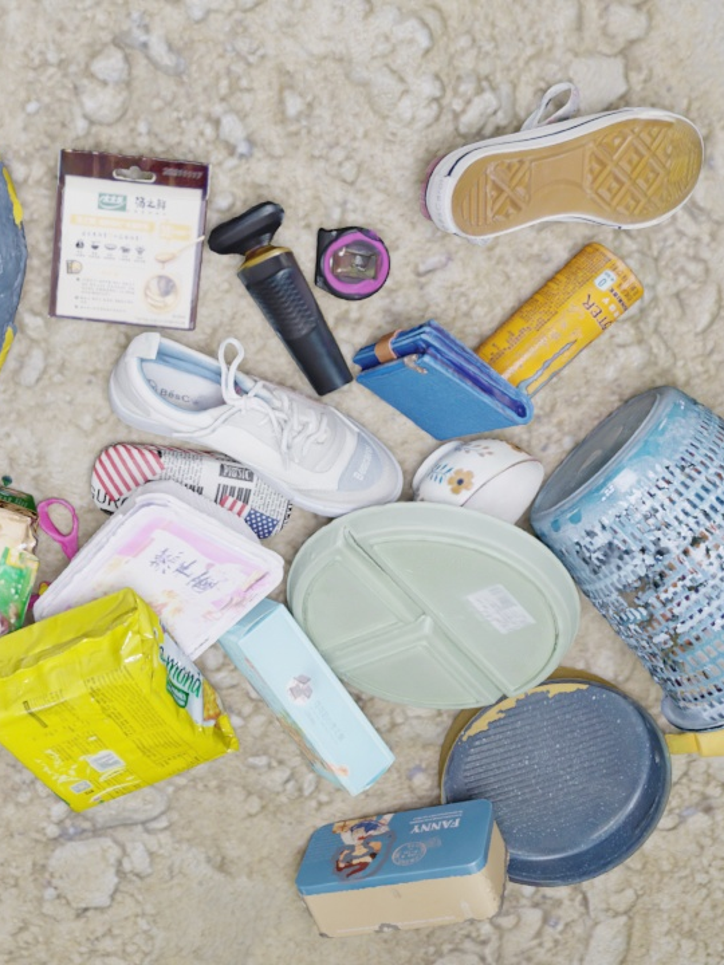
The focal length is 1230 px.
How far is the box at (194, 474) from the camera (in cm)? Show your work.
Edges: (92, 472), (292, 507)
Physical size ~ 16.3 cm
Size in pixels = sqrt((292 - 92)**2 + (507 - 472)**2) = 203 px
Distance = focal length * physical size / size in pixels = 1230 * 16.3 / 203 = 98.8 cm
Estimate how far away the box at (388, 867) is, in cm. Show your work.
Edges: (297, 888), (507, 855)
Physical size ~ 17.8 cm
Size in pixels = sqrt((507 - 297)**2 + (888 - 855)**2) = 213 px
Distance = focal length * physical size / size in pixels = 1230 * 17.8 / 213 = 102.8 cm
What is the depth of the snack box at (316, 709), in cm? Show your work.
Edges: (246, 615), (373, 784)
Physical size ~ 17.4 cm
Size in pixels = sqrt((373 - 246)**2 + (784 - 615)**2) = 211 px
Distance = focal length * physical size / size in pixels = 1230 * 17.4 / 211 = 101.4 cm
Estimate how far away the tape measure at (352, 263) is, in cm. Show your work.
Edges: (315, 263), (390, 263)
Physical size ~ 5.7 cm
Size in pixels = 390 - 315 = 75 px
Distance = focal length * physical size / size in pixels = 1230 * 5.7 / 75 = 93.5 cm
